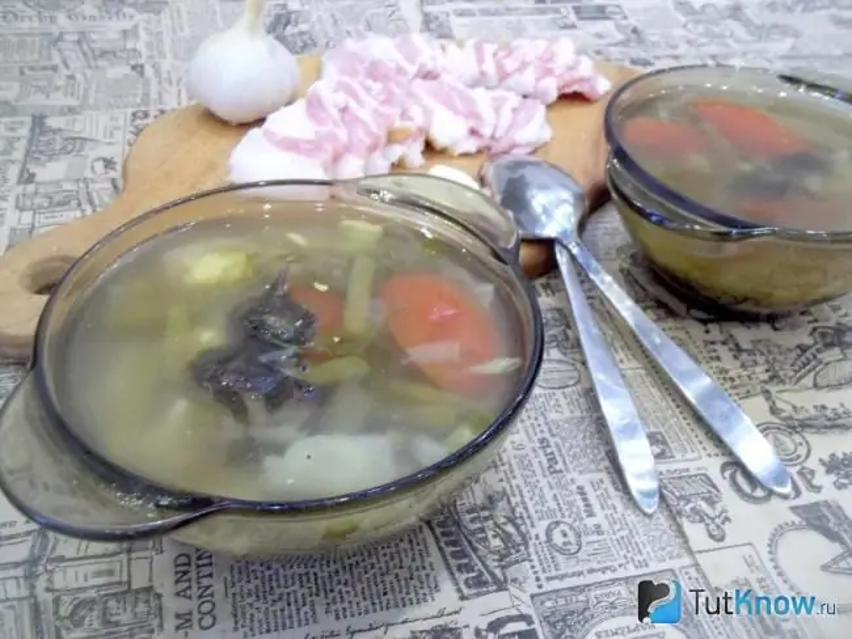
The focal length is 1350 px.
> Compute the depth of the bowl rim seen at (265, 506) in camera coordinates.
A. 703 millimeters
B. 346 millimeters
B. 346 millimeters
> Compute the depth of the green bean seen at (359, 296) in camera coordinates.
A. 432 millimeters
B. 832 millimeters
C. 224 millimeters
A. 432 millimeters
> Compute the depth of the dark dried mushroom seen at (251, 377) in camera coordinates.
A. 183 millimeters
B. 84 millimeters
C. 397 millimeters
C. 397 millimeters
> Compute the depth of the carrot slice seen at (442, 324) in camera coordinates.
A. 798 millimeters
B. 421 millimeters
B. 421 millimeters
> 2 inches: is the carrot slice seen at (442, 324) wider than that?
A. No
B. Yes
A. No
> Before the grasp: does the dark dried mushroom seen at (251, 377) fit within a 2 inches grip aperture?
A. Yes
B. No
A. Yes
